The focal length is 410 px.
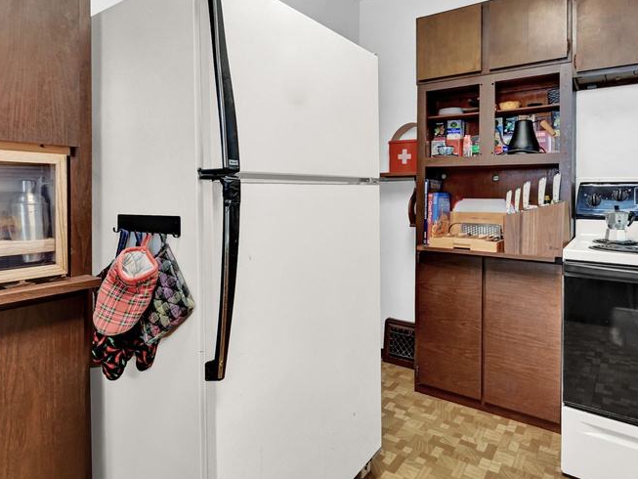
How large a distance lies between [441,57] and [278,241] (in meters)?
1.84

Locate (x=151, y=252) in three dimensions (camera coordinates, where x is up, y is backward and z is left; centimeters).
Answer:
(-3, -122, 48)

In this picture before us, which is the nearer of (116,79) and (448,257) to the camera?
(116,79)

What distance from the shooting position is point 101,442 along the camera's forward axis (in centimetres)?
142

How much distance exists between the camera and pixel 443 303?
98.0 inches

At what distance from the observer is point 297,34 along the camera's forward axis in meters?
1.27

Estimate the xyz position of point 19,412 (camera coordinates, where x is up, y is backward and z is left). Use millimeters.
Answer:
(-467, -1205, 822)

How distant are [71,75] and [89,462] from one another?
1176mm

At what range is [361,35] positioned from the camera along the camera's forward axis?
3180 millimetres

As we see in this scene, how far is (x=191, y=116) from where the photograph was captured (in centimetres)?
106

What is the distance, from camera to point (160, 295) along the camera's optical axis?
1.15 meters

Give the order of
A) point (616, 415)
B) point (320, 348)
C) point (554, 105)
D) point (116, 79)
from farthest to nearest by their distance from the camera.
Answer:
point (554, 105) > point (616, 415) > point (320, 348) > point (116, 79)

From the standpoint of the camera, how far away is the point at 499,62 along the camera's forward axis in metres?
2.22

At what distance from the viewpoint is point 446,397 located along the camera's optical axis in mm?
2563

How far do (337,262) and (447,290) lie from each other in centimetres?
120

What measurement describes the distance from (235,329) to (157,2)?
0.93m

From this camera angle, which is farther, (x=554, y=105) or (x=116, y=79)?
(x=554, y=105)

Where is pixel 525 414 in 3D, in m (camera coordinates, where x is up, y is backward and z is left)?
(-0.94, -2.28, -1.13)

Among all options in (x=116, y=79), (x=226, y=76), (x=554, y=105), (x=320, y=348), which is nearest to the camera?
(x=226, y=76)

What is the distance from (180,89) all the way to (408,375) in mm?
2512

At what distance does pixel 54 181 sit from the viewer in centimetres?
121

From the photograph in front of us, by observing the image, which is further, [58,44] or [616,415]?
[616,415]

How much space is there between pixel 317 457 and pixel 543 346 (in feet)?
4.51
